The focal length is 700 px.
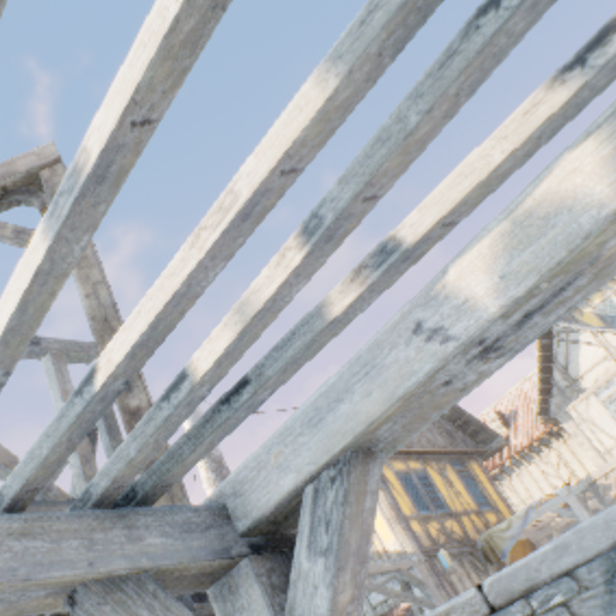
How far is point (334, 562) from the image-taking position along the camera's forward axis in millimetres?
2038

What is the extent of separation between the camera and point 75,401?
157 centimetres

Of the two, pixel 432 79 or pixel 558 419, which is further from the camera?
pixel 558 419

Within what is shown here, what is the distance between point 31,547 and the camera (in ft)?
5.69

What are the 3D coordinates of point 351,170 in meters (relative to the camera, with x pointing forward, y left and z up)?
(1.42, -0.07, 0.27)

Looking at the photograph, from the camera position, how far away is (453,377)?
195 centimetres

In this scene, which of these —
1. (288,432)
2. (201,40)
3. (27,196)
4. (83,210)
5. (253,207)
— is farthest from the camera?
(27,196)

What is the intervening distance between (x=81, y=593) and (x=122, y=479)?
1.10 feet

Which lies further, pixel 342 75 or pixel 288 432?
pixel 288 432

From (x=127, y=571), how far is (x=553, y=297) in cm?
133

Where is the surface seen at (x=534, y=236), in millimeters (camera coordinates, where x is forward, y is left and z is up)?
(1737, -489, 160)

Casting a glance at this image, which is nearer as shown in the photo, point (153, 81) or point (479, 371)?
point (153, 81)

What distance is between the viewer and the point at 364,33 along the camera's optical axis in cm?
115

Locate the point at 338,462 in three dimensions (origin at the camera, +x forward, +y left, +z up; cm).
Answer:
(207, -7, -45)

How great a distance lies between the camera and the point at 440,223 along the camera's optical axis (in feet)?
5.26

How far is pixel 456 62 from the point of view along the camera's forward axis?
4.24ft

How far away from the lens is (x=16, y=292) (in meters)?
1.20

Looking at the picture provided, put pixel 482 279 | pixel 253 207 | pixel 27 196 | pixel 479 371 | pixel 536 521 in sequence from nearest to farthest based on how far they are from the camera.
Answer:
pixel 253 207
pixel 482 279
pixel 479 371
pixel 27 196
pixel 536 521

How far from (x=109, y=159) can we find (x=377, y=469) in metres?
1.39

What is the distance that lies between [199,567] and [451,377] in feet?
3.11

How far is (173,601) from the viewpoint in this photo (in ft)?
6.43

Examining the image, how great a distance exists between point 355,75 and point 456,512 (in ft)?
70.7

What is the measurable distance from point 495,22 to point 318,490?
1353 millimetres
